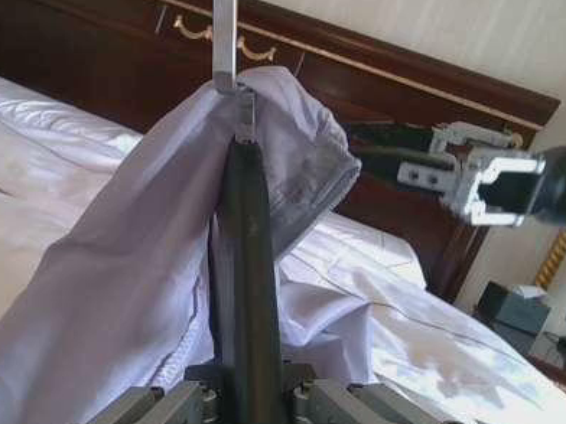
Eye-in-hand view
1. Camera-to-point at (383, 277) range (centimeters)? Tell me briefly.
About 102 cm.
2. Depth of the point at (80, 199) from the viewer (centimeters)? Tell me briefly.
About 83 cm.
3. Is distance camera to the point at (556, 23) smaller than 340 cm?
Yep.
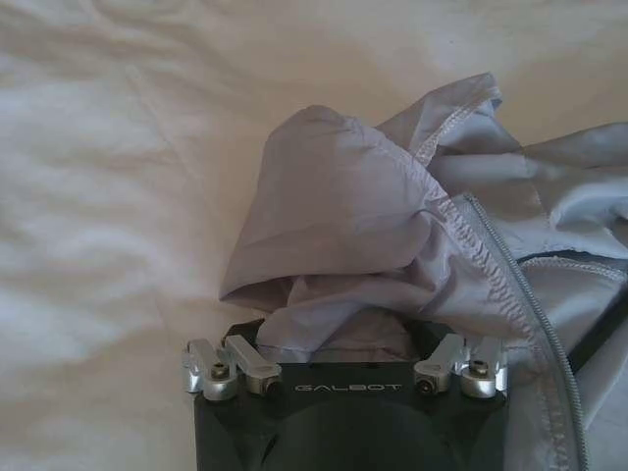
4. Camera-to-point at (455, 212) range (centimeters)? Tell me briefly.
About 22 cm.
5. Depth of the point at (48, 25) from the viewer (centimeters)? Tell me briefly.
About 35 cm.
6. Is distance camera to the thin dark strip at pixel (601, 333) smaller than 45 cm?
Yep.
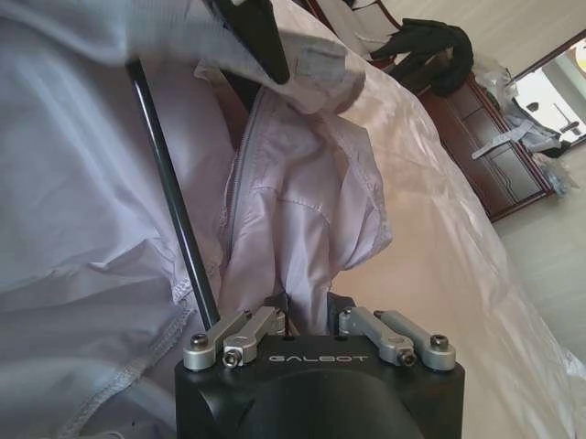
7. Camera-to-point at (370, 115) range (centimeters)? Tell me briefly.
About 75 cm.
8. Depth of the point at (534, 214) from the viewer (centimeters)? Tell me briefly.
About 282 cm.
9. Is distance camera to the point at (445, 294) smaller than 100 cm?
Yep.
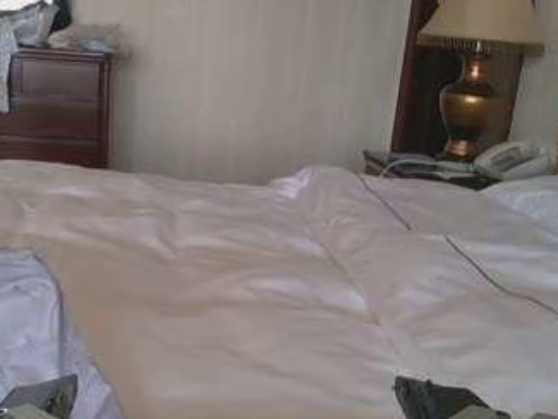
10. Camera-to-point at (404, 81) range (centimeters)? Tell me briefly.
About 380 cm.
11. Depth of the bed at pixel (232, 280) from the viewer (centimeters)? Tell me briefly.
About 98 cm.
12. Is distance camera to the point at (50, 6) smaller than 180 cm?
Nope.
